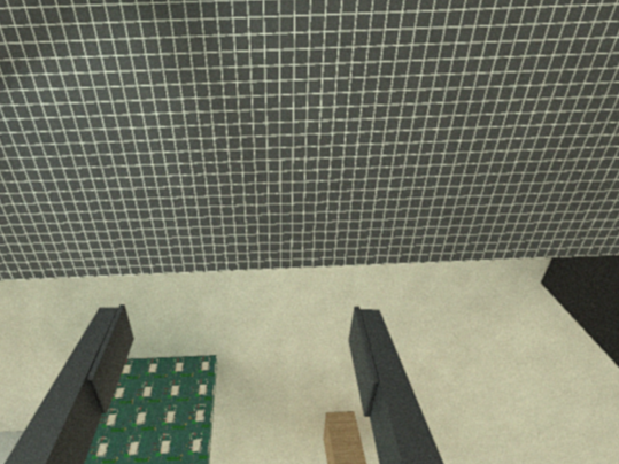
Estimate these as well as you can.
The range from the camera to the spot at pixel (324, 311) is 1.59 m.
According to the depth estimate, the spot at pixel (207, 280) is 1.42 m from the camera.
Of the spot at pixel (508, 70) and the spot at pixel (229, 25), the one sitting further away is the spot at pixel (508, 70).
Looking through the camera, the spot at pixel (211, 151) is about 0.38 m away.
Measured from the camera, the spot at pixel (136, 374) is 1.54 m away.
